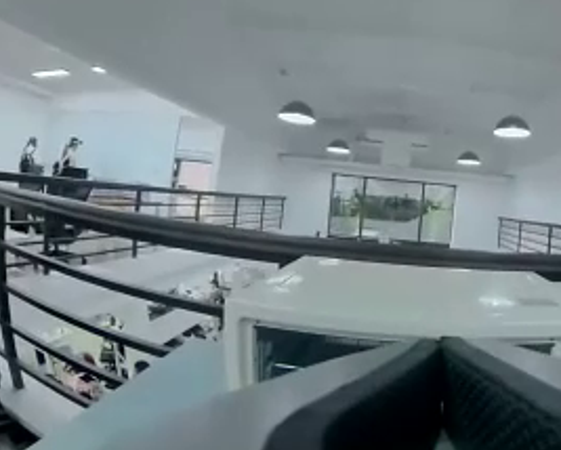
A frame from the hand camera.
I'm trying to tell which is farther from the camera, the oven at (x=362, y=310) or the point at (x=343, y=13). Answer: the point at (x=343, y=13)
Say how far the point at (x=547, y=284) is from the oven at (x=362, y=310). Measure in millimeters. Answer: 285 mm
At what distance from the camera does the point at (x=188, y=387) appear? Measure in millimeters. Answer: 610 mm
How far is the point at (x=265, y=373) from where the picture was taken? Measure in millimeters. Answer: 358 mm
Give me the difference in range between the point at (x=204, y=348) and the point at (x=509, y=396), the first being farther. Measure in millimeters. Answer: 712 mm
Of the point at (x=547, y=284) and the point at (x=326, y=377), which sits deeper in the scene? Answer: the point at (x=547, y=284)
